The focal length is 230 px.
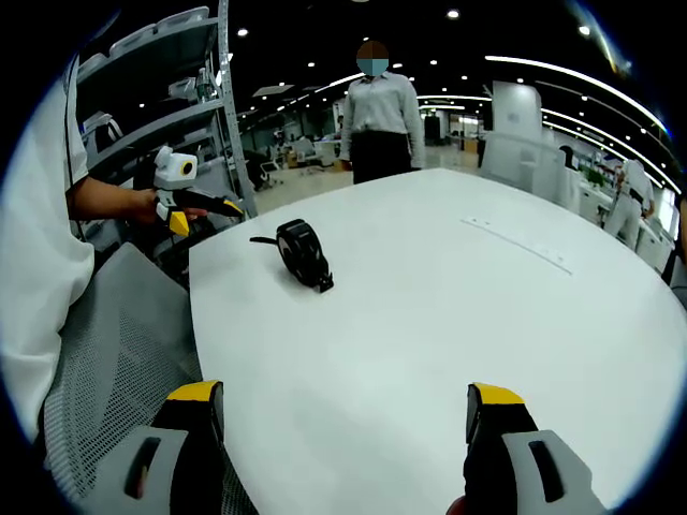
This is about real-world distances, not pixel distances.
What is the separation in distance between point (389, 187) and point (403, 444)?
66.9 cm

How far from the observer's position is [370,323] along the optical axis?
0.260 metres

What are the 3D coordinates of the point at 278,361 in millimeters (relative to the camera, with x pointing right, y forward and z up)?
(-74, 228, -98)

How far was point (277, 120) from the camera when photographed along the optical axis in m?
4.944

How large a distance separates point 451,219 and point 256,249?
435mm

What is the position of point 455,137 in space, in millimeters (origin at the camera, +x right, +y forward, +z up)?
(2808, 4618, 3454)

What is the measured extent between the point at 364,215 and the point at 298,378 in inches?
15.70

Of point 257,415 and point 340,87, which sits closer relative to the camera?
point 257,415

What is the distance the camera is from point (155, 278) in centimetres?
29.1

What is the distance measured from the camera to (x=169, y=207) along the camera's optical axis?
27.6cm

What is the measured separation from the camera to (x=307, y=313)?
0.927ft

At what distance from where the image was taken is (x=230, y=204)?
0.372 meters

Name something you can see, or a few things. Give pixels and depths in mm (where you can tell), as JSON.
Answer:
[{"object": "tape measure", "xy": [302, 252], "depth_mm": 314}, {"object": "grey mesh chair", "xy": [119, 343]}]

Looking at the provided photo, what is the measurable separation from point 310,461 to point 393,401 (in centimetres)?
9.3

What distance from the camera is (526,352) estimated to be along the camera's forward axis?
0.190 m

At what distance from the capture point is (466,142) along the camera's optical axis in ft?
14.580

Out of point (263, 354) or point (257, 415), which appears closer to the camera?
point (257, 415)

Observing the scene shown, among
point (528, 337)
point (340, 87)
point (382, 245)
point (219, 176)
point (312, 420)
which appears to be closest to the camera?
point (312, 420)
